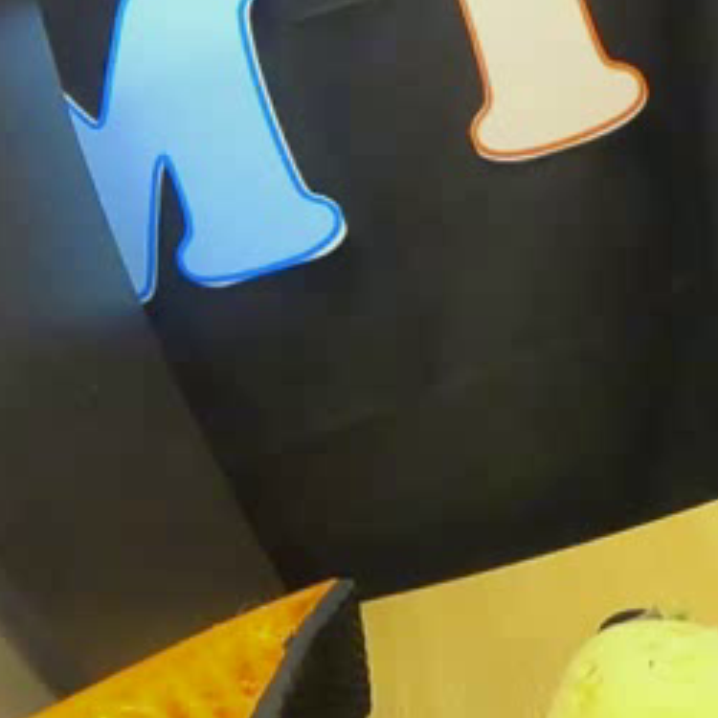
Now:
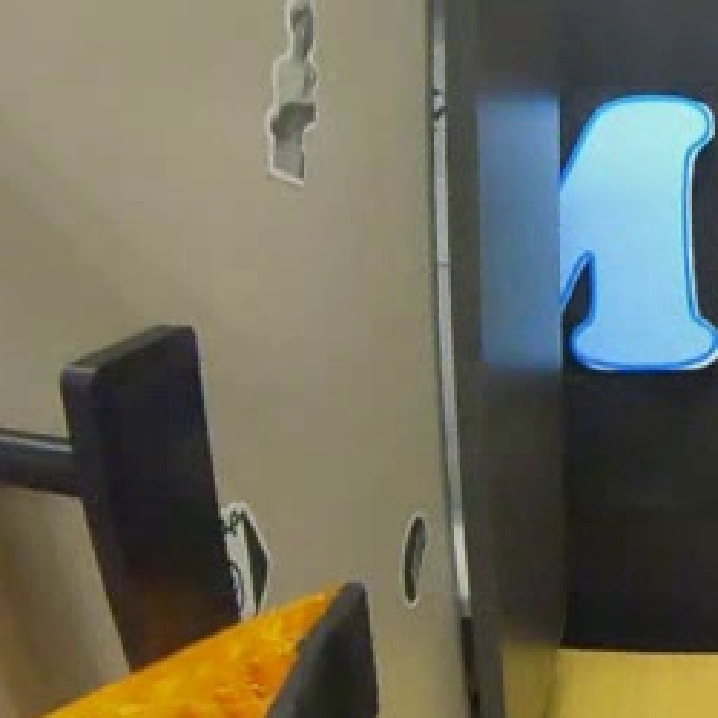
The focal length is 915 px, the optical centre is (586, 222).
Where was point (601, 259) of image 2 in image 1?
[178, 158]
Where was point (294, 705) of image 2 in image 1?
on the gripper
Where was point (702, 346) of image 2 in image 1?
[325, 224]
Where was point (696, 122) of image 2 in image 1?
out of view
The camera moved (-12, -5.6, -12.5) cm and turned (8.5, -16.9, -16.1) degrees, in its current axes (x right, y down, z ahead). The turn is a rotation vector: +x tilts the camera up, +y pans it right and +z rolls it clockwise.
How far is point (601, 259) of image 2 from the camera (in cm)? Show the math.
In image 1: (178, 158)
Lens distortion: too large to triangulate
Depth ~ 89.8 cm
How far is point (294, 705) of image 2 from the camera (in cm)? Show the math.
In image 1: it moves with the camera, so can't triangulate
Depth ~ 10.4 cm
